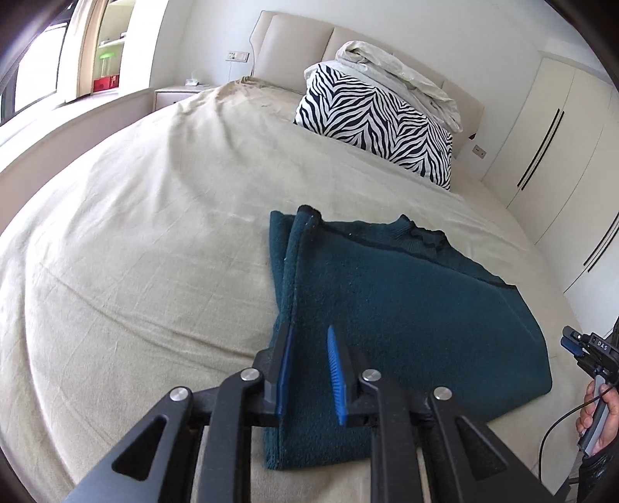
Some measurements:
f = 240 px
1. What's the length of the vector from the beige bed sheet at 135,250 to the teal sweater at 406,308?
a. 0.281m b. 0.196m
a
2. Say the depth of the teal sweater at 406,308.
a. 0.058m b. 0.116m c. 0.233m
c
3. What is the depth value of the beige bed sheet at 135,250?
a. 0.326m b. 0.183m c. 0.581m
b
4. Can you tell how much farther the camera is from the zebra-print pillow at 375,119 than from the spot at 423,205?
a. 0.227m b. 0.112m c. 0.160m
c
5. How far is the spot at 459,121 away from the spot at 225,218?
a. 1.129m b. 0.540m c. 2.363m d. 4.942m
a
